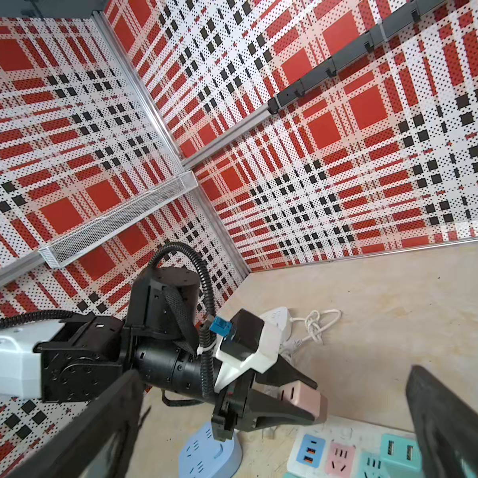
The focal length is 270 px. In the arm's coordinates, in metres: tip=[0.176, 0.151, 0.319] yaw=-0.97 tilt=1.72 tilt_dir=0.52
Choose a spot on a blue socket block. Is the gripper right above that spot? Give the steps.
Blue socket block: pixel (312, 445)
Going straight down, the gripper lands: below the picture
Error right in the picture ≈ -0.082 m
Error up in the picture ≈ 0.194 m
Picture right, in the arm's axes = (cos(yaw), sin(yaw)) = (cos(-0.97), sin(-0.97)) = (0.565, -0.825)
Picture up, in the arm's axes = (-sin(yaw), cos(yaw)) = (0.825, 0.565)
Move = error right × picture right + error up × picture up = -0.082 × (0.565, -0.825) + 0.194 × (0.825, 0.565) = (0.114, 0.177) m
New position = tip + move = (0.176, 0.151) + (0.114, 0.177) = (0.290, 0.328) m
Distance to move = √(0.114² + 0.177²) = 0.211 m
Lined up (within 0.02 m)? 0.211 ≥ 0.02, so no
